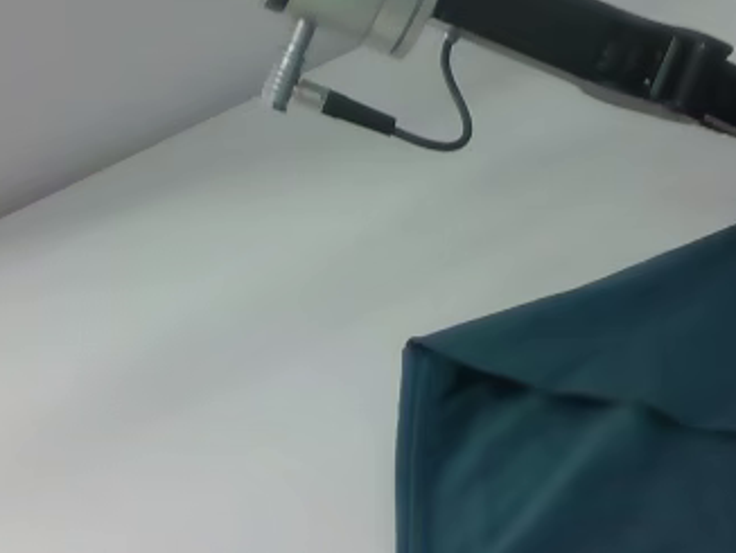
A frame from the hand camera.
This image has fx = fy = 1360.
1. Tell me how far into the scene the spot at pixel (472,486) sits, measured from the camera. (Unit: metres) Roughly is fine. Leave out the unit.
0.42
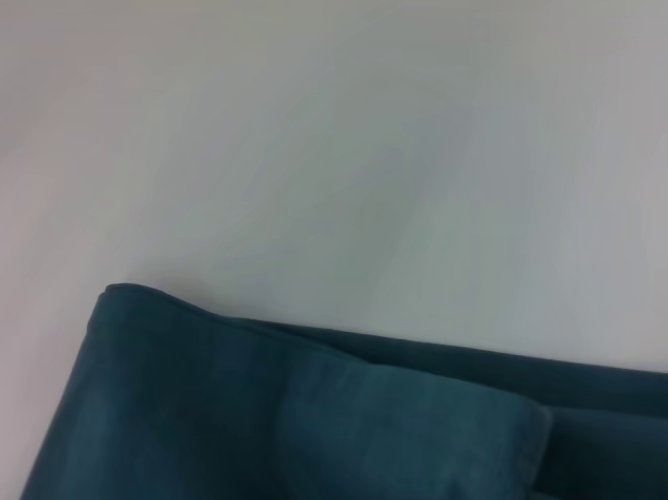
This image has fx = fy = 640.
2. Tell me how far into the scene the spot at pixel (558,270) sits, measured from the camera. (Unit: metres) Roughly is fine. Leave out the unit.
0.27
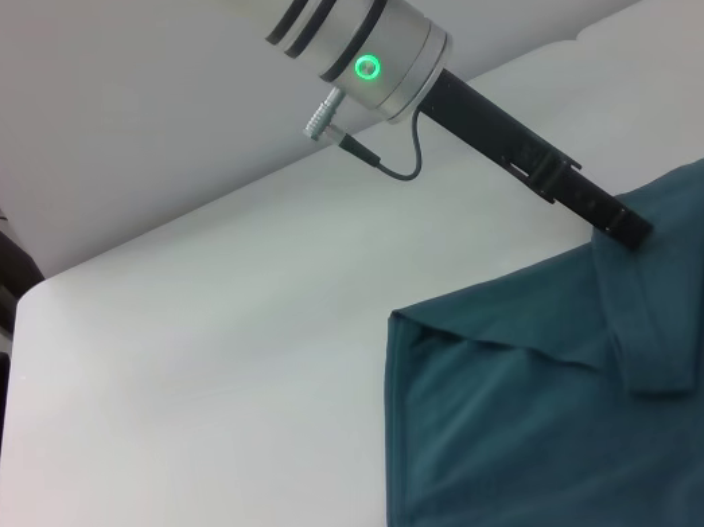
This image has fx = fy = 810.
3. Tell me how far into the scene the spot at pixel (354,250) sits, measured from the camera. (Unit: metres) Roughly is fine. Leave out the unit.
0.61
